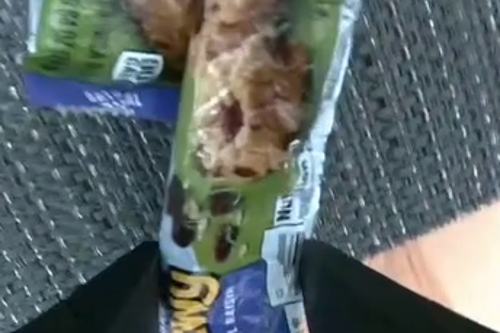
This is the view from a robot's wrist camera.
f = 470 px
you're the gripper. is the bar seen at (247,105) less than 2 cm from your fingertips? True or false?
False
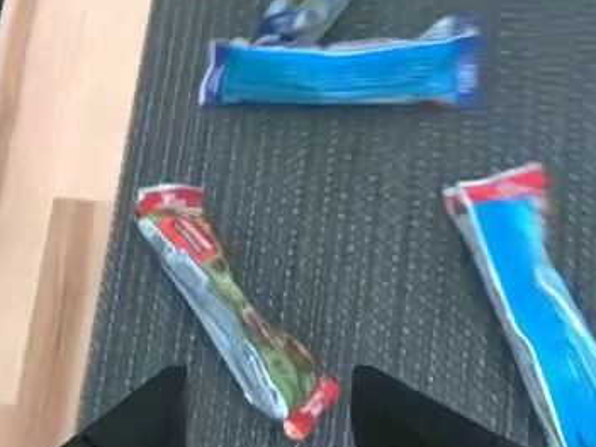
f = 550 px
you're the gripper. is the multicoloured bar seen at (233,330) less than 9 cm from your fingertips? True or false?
False
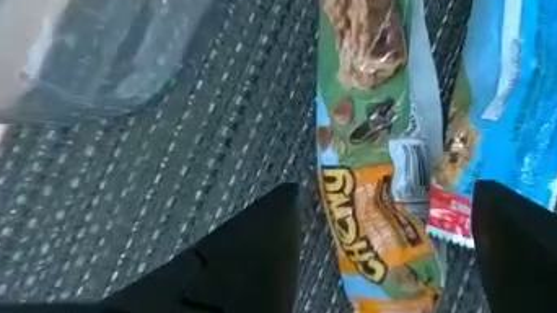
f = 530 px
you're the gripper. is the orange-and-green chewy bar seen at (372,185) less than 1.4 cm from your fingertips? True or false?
False
